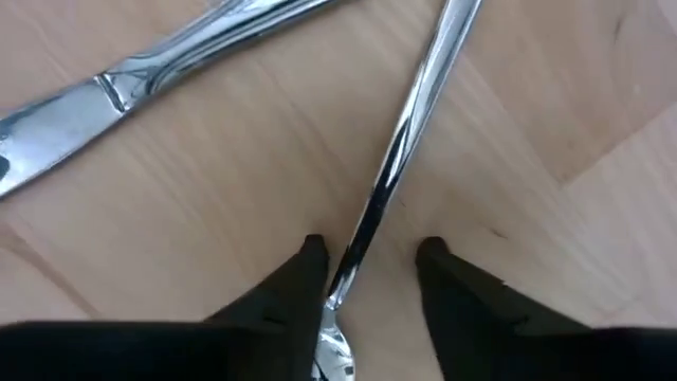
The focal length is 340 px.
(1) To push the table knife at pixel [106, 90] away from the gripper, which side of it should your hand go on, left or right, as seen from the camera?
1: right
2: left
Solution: 1
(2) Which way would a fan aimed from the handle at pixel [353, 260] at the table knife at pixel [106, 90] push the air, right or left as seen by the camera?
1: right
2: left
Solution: 2
